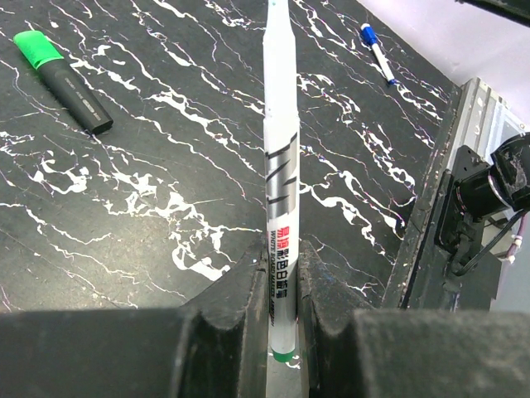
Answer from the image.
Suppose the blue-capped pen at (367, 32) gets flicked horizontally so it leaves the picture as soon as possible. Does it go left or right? right
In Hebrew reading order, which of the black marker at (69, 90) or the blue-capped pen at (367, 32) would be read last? the black marker
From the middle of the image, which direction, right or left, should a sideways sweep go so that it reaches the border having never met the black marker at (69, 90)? right
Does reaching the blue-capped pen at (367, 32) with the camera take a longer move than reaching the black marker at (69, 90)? yes
